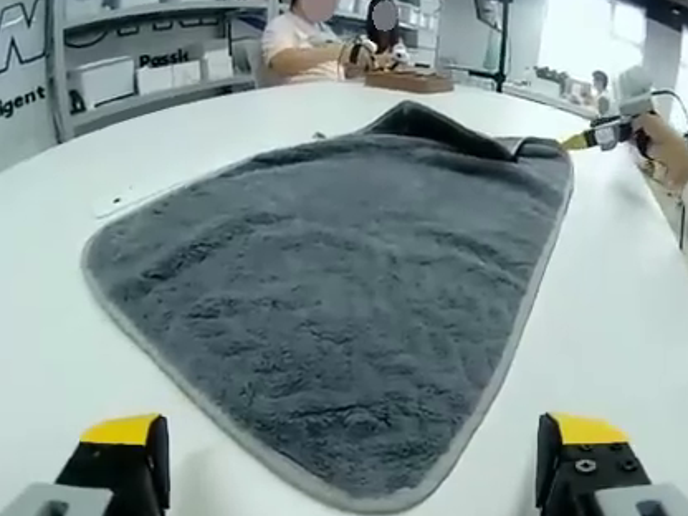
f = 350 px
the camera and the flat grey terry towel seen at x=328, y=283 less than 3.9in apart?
no
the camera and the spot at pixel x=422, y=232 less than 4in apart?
no
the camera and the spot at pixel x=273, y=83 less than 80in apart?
yes
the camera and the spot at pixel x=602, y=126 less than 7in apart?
no
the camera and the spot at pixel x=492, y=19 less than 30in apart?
no
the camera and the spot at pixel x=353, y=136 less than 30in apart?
yes
